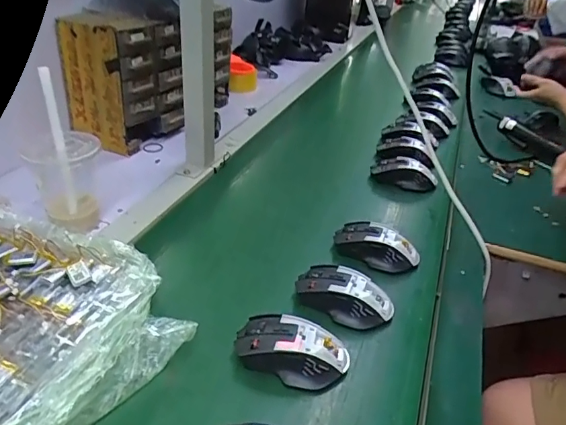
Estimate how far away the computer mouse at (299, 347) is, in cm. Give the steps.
Edge pixels: (241, 328), (346, 374)
True span ≈ 11.7 cm
Span in the image = sqrt((346 - 241)^2 + (374 - 328)^2) = 115 px
Focal length ≈ 470 px
Depth = focal length * true span / span in the image = 470 * 11.7 / 115 = 47.8 cm
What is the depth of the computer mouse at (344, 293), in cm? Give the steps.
Edge pixels: (301, 274), (389, 322)
True span ≈ 11.8 cm
Span in the image = sqrt((389 - 301)^2 + (322 - 274)^2) = 100 px
Depth = focal length * true span / span in the image = 470 * 11.8 / 100 = 55.5 cm
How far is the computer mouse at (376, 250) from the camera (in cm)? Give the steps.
Edge pixels: (336, 230), (418, 266)
True span ≈ 12.2 cm
Span in the image = sqrt((418 - 336)^2 + (266 - 230)^2) = 90 px
Depth = focal length * true span / span in the image = 470 * 12.2 / 90 = 63.7 cm
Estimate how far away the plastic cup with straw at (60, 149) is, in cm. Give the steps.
Edge pixels: (49, 70), (47, 215)
True span ≈ 18.2 cm
Span in the image = sqrt((49 - 47)^2 + (215 - 70)^2) = 145 px
Depth = focal length * true span / span in the image = 470 * 18.2 / 145 = 59.0 cm
